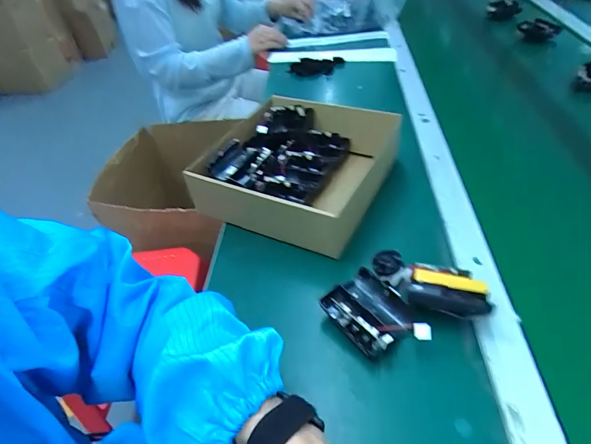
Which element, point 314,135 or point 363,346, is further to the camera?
point 314,135

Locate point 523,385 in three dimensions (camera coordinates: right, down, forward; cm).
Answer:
(20.5, 14.7, 34.0)

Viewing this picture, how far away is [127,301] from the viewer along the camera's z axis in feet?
0.947

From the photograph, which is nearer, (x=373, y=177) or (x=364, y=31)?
(x=373, y=177)

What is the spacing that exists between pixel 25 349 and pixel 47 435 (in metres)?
0.058

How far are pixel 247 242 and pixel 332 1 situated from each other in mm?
885

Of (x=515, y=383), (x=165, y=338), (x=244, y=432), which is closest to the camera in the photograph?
(x=244, y=432)

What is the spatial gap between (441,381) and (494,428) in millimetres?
53

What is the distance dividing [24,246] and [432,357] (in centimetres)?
35.3

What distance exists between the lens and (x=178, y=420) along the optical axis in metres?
0.249

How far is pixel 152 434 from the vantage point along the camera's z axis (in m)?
0.248

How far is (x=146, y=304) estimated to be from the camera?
0.297m

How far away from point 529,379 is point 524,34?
0.858 metres

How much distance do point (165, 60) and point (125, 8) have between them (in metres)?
0.148

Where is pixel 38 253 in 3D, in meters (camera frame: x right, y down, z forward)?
(-0.175, 0.022, 0.257)

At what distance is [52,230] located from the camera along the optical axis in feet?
0.933

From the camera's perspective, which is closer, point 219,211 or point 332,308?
point 332,308

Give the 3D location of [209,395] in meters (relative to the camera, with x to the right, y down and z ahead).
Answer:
(-0.056, 0.113, 0.246)

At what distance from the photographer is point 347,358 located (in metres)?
0.389

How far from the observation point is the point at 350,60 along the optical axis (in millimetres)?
944

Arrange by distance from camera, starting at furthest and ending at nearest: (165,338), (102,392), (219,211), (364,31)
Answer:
(364,31), (219,211), (102,392), (165,338)

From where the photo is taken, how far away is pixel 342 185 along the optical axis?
577mm

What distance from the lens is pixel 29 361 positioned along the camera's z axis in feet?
0.739
